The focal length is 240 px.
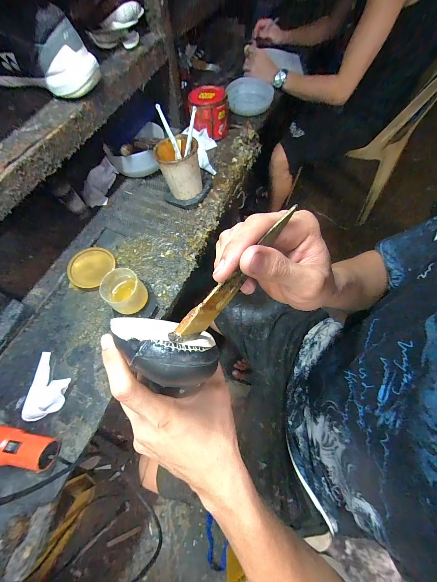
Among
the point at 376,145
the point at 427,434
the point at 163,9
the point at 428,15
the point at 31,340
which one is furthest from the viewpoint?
the point at 376,145

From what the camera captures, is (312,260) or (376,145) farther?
(376,145)

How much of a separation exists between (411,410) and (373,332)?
0.358ft

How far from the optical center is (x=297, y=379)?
18.20 inches

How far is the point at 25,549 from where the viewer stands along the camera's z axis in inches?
12.80

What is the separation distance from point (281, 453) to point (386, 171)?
135.0 centimetres

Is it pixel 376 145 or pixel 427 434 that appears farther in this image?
pixel 376 145

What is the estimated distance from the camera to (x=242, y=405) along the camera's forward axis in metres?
0.486

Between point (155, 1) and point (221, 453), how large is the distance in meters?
0.806

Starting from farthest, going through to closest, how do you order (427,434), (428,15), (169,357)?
(428,15) > (427,434) > (169,357)

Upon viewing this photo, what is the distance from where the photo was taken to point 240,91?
2.562ft

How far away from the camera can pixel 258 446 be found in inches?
17.63

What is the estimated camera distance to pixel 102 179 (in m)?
0.605

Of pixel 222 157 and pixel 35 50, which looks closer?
pixel 35 50

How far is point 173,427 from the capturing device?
0.203 m

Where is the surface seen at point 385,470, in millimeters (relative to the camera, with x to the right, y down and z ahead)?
(156, 167, 219)

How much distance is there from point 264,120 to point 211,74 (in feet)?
0.997

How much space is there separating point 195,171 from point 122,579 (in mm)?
1238

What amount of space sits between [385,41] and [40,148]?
975 mm

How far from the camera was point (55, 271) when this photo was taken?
1.641 feet

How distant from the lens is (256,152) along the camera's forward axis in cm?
65.5

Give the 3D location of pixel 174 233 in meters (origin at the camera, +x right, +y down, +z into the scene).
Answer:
(-0.099, -0.130, 0.535)

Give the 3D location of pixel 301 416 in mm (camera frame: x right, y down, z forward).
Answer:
(150, 226, 425)
